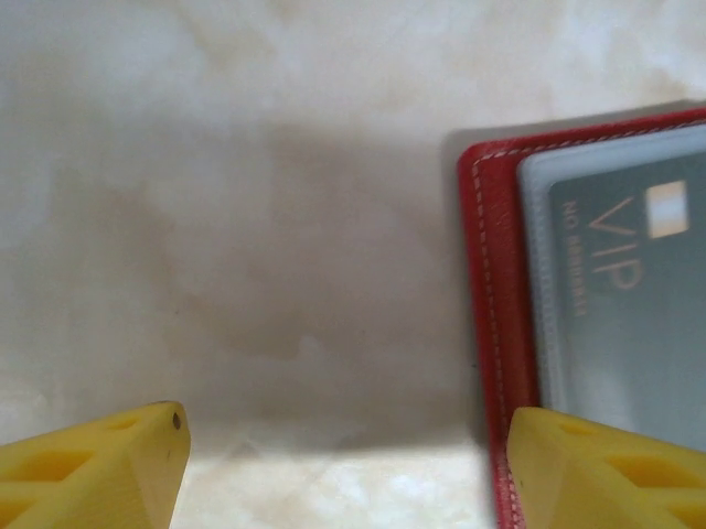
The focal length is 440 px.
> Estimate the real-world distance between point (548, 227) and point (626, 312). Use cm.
It's about 3.1 centimeters.
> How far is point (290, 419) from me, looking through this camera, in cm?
It's roughly 10.8 centimeters from the lens.
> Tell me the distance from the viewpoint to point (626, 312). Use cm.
10.6 centimeters from the camera.
